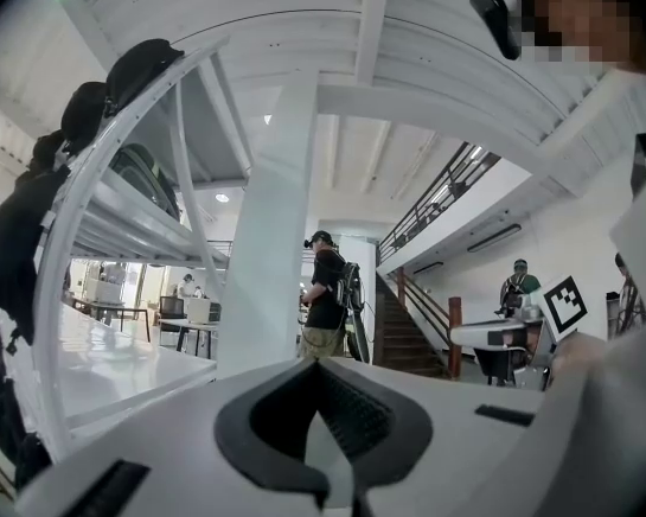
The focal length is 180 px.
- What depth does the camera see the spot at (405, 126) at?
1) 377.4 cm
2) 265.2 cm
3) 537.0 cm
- 1)
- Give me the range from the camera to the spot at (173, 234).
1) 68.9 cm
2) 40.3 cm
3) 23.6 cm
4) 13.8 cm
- 2)
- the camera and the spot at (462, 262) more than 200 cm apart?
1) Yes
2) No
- 1)
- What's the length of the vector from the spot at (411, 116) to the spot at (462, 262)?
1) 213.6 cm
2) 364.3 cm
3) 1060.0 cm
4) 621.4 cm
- 2)
